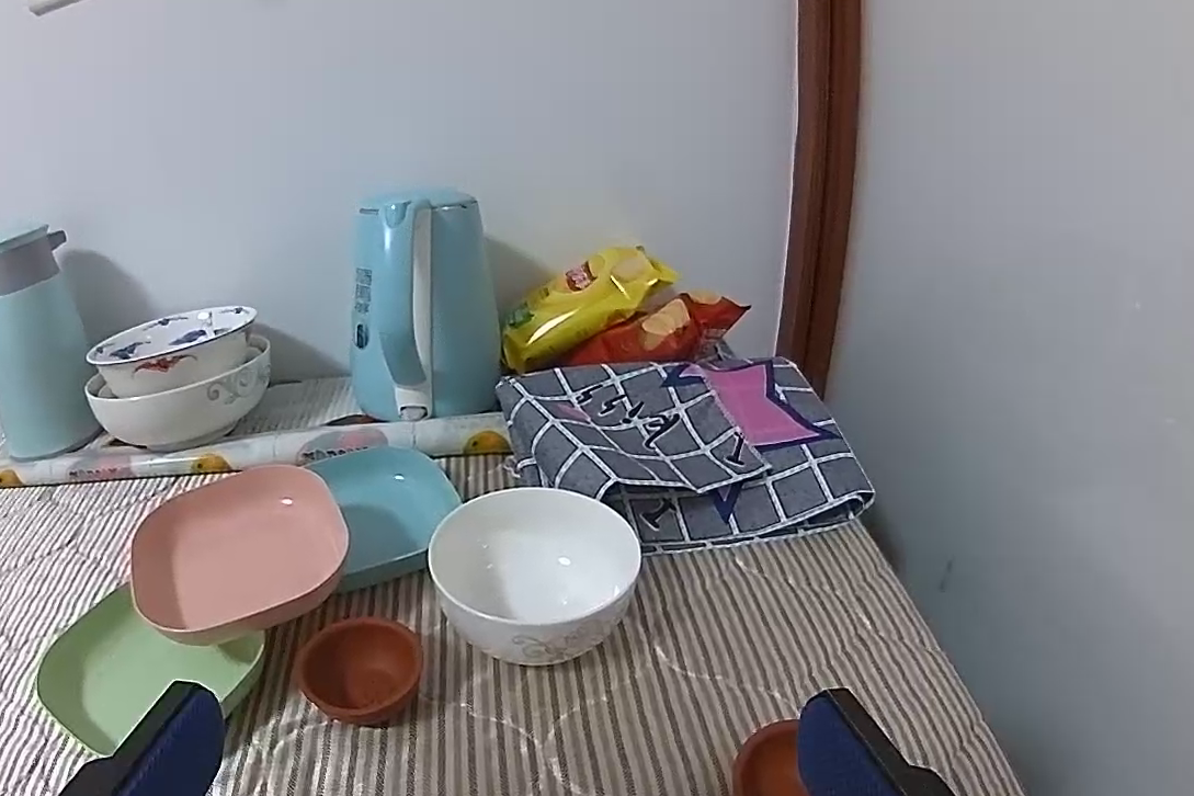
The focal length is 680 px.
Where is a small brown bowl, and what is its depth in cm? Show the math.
Pixel: (354, 671)
Edges: (294, 671), (421, 671)
Span in pixels = 421 - 294 = 127 px
Actual span ≈ 7.3 cm
Distance = focal length × actual span / span in pixels = 680 × 7.3 / 127 = 39.1 cm
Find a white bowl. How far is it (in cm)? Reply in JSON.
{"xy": [531, 568], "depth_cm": 43.5}
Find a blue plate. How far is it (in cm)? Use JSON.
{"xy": [390, 493], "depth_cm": 52.6}
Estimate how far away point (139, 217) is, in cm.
61.4
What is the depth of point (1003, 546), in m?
0.453
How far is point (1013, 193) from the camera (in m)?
0.378
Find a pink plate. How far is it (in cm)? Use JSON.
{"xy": [245, 553], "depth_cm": 42.3}
